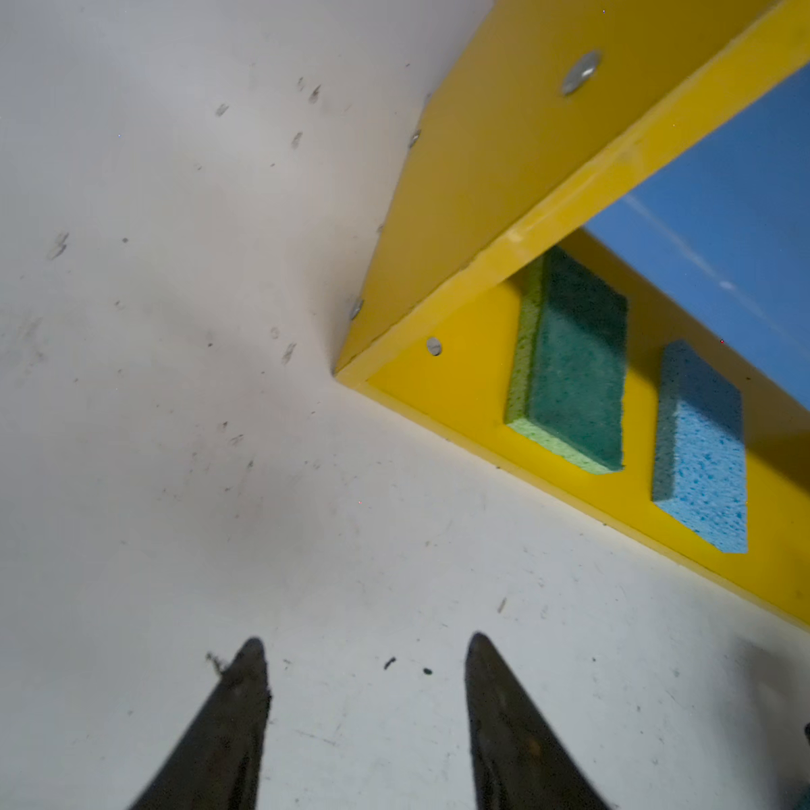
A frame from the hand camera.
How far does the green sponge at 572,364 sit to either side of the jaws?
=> 0.120 meters right
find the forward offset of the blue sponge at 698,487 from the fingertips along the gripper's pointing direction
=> approximately 0.170 meters
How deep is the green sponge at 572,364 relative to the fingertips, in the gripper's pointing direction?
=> approximately 0.173 meters
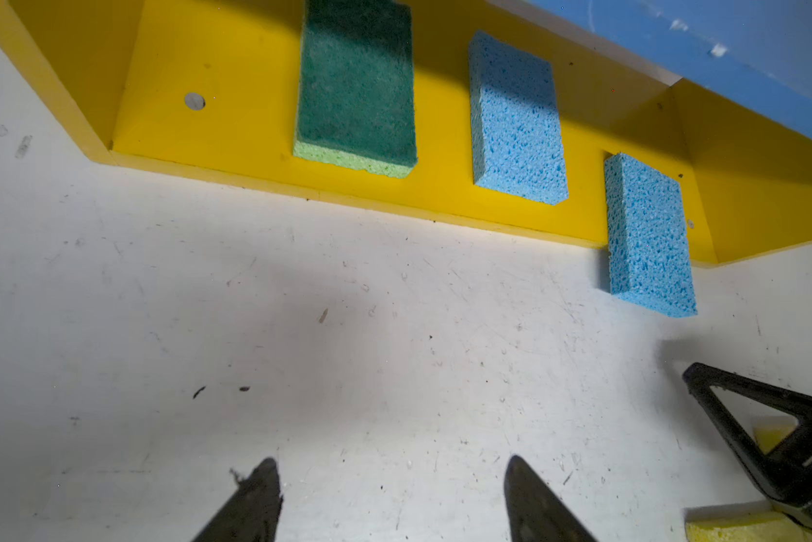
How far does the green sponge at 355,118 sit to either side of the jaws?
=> 0.017 meters left
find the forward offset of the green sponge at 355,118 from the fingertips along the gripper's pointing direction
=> approximately 0.145 meters
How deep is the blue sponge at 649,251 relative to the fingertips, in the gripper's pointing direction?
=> approximately 0.180 meters
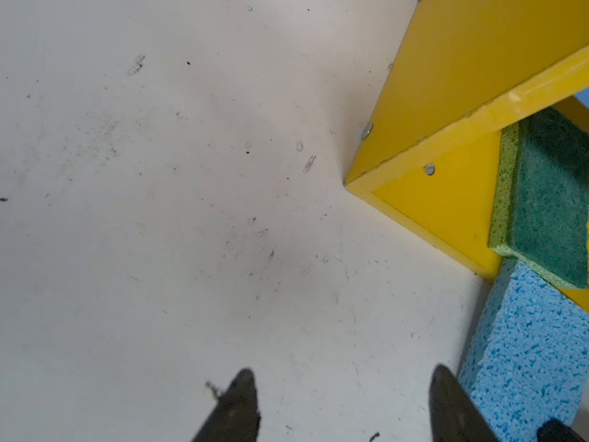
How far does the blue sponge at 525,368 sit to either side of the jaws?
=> 0.108 meters right
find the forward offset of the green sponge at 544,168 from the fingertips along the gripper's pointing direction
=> approximately 0.166 meters
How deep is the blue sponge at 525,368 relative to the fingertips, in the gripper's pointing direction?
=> approximately 0.084 meters
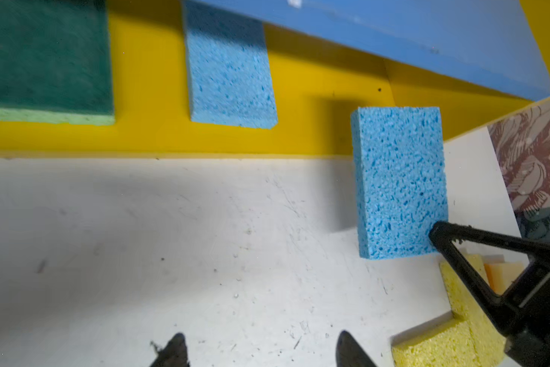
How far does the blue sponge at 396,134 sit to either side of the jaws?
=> 0.119 meters right
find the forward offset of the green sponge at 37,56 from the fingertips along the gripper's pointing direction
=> approximately 0.108 meters
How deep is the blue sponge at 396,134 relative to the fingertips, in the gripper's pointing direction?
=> approximately 0.154 meters
